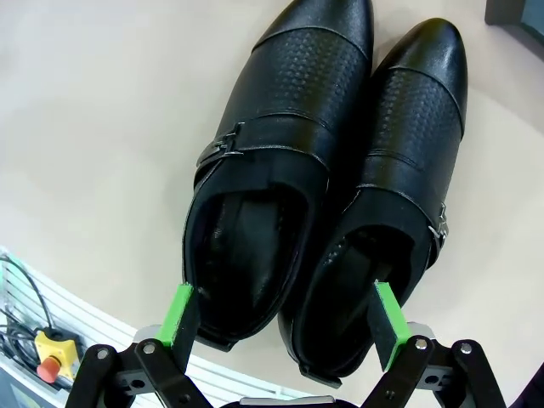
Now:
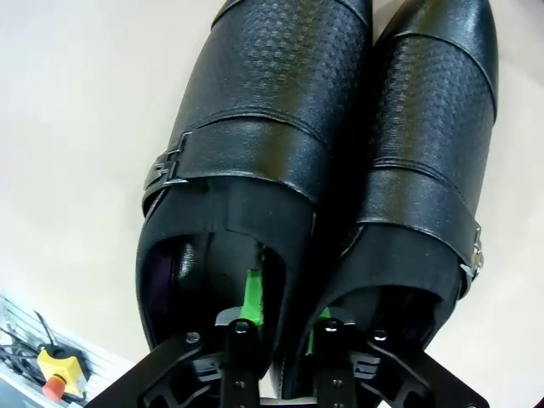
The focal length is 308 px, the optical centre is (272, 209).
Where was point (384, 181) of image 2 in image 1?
[375, 163]
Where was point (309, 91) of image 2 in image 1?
[327, 102]
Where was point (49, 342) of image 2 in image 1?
[47, 325]
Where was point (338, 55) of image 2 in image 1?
[346, 80]
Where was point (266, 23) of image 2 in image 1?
[298, 53]
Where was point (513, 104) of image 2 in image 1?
[483, 125]
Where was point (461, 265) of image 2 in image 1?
[429, 227]
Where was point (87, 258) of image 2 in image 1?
[118, 230]
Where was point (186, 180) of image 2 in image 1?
[241, 152]
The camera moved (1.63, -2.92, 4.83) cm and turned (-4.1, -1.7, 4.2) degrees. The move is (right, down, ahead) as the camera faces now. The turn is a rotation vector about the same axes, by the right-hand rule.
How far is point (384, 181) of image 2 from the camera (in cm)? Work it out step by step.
Same point in image 1: (375, 163)
Lens distortion: too large to triangulate
Depth by eye: about 10.3 cm
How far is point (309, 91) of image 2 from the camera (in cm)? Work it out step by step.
Same point in image 1: (327, 102)
Lens distortion: too large to triangulate
Depth by eye: about 10.9 cm
